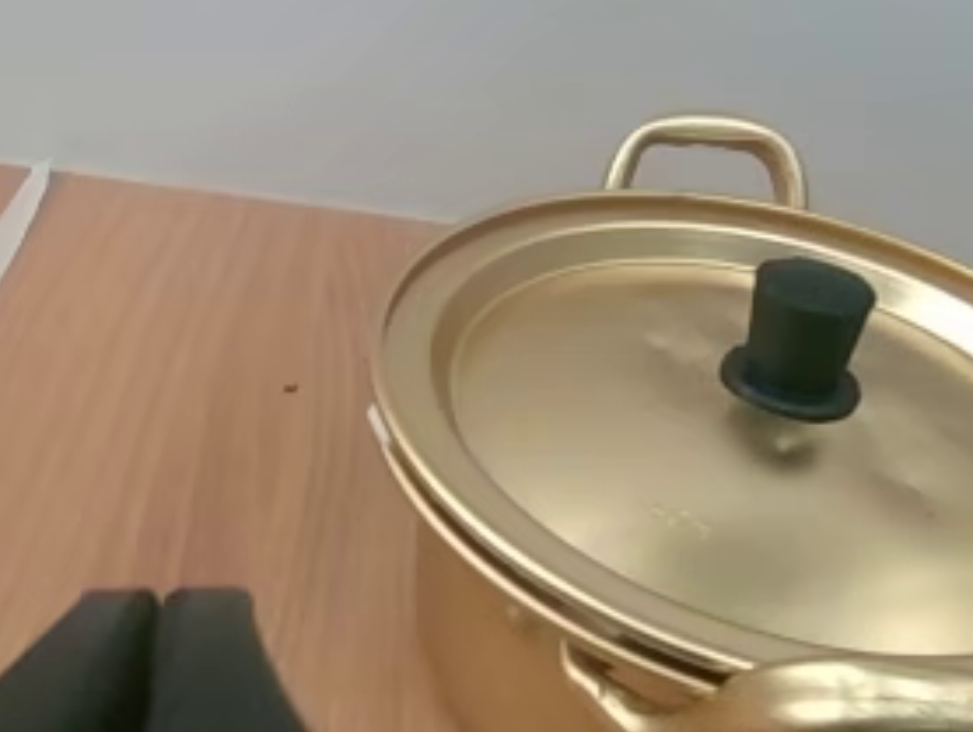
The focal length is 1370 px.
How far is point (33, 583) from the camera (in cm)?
32.3
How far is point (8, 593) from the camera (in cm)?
31.9
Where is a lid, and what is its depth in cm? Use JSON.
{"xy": [750, 457], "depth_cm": 26.2}
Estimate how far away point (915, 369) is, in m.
0.301
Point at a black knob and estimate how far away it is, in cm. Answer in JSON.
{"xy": [806, 320], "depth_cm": 26.1}
